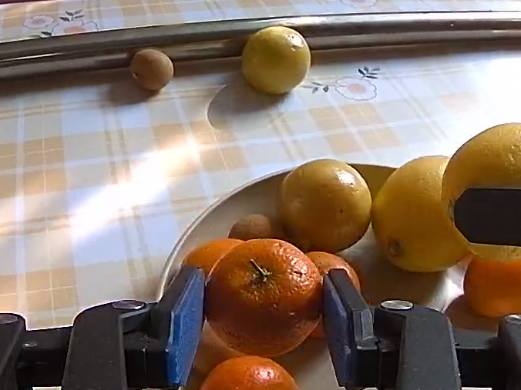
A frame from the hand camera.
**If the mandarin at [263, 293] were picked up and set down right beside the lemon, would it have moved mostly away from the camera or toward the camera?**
away from the camera

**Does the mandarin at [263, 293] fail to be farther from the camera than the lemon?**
yes

